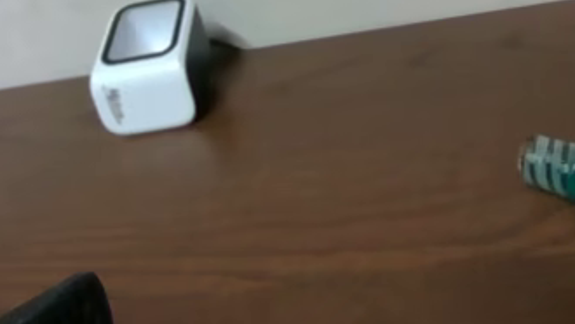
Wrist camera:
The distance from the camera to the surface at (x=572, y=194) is 32 centimeters.
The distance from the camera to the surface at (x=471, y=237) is 33 centimeters.
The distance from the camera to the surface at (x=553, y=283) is 29 centimeters.
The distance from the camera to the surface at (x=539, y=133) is 39 centimeters.
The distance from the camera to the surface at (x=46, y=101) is 65 centimeters.
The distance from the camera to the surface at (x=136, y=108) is 52 centimeters.
